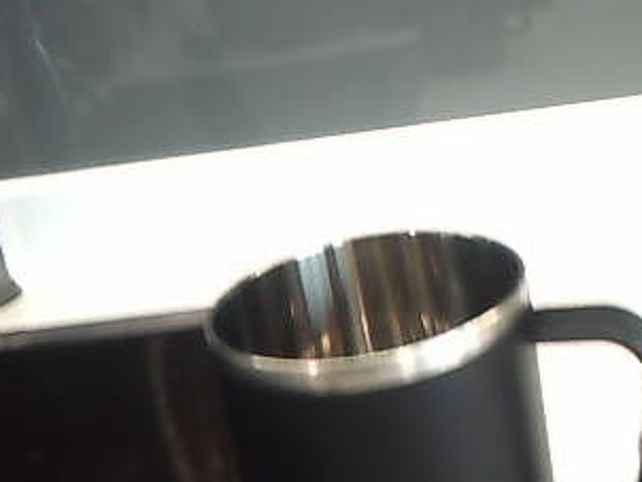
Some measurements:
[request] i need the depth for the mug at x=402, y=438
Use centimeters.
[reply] 22.2
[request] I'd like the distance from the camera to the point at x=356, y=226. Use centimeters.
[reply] 62.9
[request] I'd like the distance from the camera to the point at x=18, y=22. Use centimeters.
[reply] 62.6
